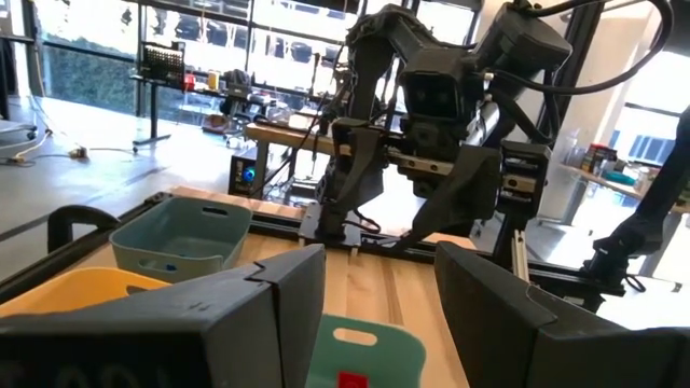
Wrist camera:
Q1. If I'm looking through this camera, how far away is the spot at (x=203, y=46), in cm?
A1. 402.6

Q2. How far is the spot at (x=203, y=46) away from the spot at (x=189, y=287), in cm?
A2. 464.8

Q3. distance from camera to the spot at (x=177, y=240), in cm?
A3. 60.5

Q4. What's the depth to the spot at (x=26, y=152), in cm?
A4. 312.9

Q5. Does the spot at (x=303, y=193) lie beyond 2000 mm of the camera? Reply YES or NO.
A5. YES

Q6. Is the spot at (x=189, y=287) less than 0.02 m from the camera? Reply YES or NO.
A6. NO

